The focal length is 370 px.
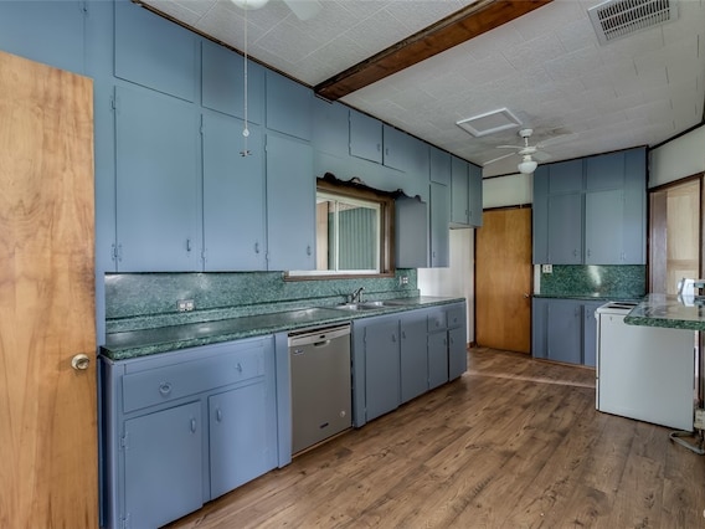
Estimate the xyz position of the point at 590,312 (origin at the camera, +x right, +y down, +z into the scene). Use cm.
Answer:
(309, 62, 478)

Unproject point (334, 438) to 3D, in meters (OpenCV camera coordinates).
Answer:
(-0.14, 1.34, 2.86)

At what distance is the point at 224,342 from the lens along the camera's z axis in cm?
213

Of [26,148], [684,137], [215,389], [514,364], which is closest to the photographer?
[26,148]

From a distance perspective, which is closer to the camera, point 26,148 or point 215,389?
point 26,148

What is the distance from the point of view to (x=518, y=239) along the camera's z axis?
566 centimetres

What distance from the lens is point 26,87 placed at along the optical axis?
1648mm

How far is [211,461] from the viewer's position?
2075mm

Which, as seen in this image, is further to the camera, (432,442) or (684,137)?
(684,137)

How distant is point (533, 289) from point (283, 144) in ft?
14.6

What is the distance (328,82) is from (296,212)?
3.50 ft

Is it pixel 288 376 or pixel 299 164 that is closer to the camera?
pixel 288 376

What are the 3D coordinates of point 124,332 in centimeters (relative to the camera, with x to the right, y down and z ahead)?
(-138, 41, 226)

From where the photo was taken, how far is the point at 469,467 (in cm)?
246

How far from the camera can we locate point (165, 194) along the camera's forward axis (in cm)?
221

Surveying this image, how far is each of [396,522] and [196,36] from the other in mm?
3086

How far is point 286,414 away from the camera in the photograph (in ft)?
7.97

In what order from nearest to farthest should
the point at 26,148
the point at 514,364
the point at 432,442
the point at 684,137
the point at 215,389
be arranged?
the point at 26,148 → the point at 215,389 → the point at 432,442 → the point at 684,137 → the point at 514,364

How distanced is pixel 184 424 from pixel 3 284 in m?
1.03

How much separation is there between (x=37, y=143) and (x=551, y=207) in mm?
5562

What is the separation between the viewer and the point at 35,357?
5.47 feet

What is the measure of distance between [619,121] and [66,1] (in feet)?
15.0

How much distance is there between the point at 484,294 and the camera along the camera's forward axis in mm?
5970
